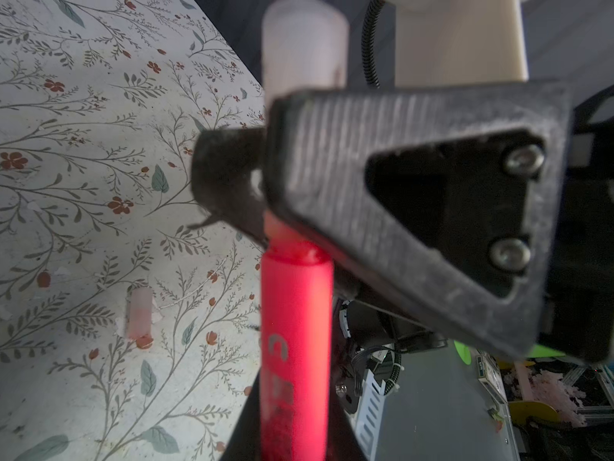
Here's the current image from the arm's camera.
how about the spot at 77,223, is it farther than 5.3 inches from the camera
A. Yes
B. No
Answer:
A.
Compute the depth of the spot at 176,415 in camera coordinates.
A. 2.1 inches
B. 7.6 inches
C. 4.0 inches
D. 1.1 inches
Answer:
B.
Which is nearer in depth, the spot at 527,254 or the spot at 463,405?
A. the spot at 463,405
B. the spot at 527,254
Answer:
B.
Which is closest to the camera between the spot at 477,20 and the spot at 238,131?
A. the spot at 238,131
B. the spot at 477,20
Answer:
A.
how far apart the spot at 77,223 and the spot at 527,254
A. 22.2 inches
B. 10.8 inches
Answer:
B.
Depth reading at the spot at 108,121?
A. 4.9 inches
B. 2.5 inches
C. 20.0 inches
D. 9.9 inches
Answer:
D.
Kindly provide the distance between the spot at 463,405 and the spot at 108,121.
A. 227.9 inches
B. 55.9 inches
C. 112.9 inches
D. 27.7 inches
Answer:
D.
